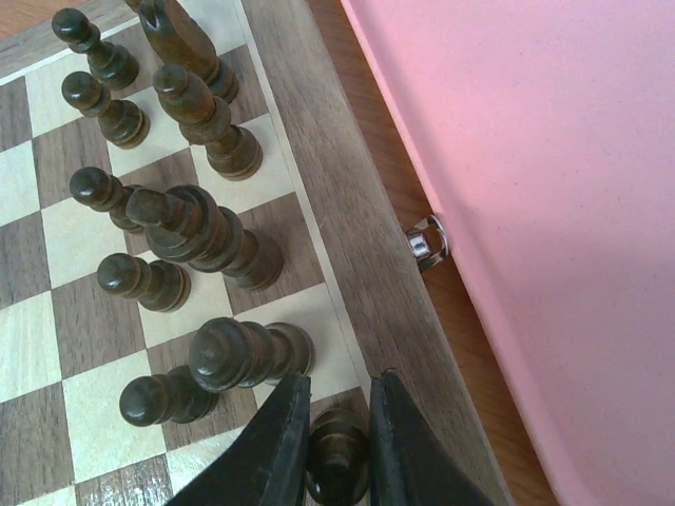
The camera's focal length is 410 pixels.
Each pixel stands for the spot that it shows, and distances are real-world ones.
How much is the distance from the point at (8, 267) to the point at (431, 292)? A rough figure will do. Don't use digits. Fifteen centimetres
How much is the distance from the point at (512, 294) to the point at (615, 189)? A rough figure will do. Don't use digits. Five centimetres
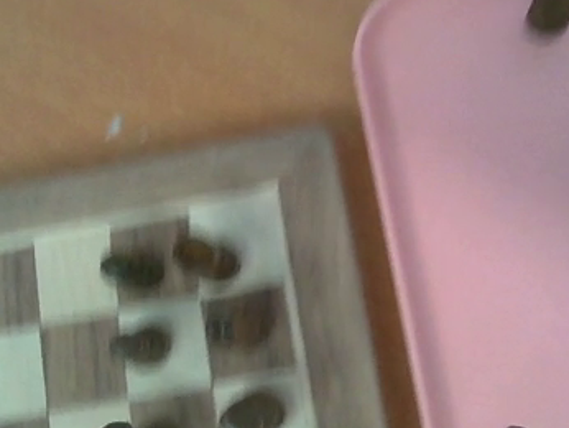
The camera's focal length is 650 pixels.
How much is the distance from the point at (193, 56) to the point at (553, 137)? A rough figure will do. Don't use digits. Fifteen centimetres
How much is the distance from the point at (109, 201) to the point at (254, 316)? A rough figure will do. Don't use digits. Seven centimetres
